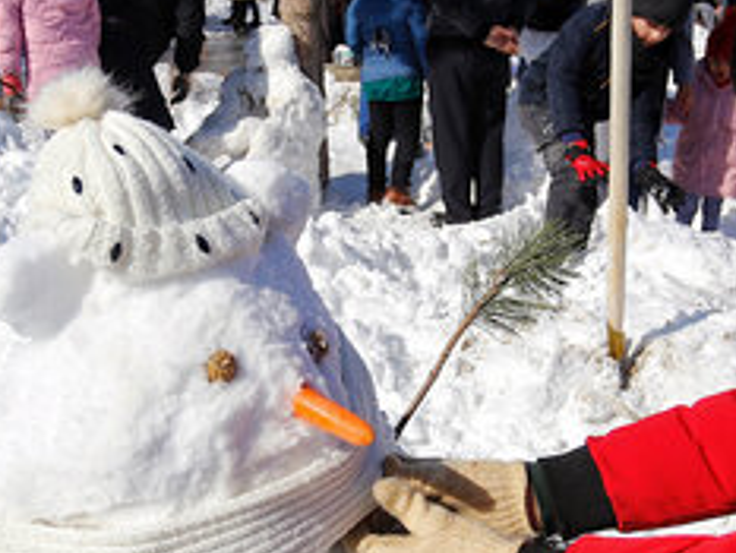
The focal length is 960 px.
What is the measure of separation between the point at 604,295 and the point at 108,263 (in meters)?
3.10

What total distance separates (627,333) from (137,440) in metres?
2.93

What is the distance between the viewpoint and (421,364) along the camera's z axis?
3859mm

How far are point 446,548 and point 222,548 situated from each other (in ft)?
1.16

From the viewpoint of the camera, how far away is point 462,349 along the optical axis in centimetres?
385

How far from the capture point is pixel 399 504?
1441mm

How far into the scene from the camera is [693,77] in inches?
213

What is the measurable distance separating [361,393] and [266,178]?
1.21 ft

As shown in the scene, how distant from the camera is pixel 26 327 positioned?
1.18 metres

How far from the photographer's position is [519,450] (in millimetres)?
3395

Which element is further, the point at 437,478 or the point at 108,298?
the point at 437,478

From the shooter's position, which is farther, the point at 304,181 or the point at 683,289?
the point at 683,289

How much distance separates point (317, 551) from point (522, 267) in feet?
3.13

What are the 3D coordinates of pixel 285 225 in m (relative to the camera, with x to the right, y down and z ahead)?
(-0.12, -0.07, 1.38)

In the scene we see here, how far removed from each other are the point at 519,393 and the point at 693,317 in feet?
2.74

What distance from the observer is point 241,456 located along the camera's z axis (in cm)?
124

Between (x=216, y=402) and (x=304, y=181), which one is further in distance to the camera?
(x=304, y=181)

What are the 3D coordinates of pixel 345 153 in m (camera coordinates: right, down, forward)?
(-0.18, -0.99, 8.08)

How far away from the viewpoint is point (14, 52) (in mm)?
5342

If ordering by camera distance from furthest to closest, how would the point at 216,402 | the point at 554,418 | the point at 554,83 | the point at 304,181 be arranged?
1. the point at 554,83
2. the point at 554,418
3. the point at 304,181
4. the point at 216,402

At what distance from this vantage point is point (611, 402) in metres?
3.51

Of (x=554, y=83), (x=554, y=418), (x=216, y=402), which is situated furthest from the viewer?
(x=554, y=83)

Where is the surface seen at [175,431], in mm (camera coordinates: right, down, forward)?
(-240, 195, 1186)
